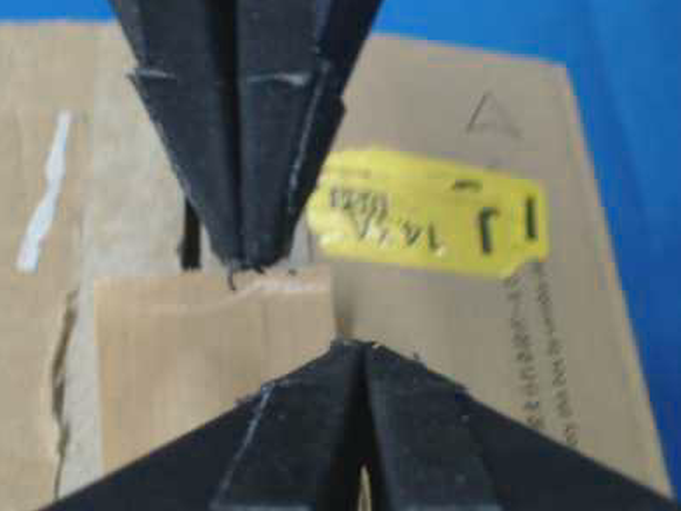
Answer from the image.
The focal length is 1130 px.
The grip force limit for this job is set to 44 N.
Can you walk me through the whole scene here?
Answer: Black gripper fingers reach in from the top and bottom of a blurry close-up of brown cardboard. A yellow sticker with dark markings is stuck on the cardboard, and there is a strip of smooth brown tape and some printed text too. A bright blue surface shows along the top and right side.
please estimate depth for the yellow sticker @ (424,212)
Measure in millimeters. Return JSON.
Answer: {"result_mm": 281}
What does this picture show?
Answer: It shows dark gripper fingers close to a brown cardboard box that has a yellow label on it, against a blue background.
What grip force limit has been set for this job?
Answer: The grip force limit is 44 N.
Is the point at (549,289) further away from the camera than the point at (44,435)? Return JSON.
Answer: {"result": true}
Distance from the point at (252,80) to the point at (44,435) in millimeters? Return JSON.
Answer: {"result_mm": 111}
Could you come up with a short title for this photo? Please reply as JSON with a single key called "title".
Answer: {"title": "Black Gripper Fingers over a Cardboard Box"}
Compute the norm of the vector from the yellow sticker @ (424,212) to the point at (381,313). Measure in millimeters. Return JSON.
Answer: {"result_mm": 34}
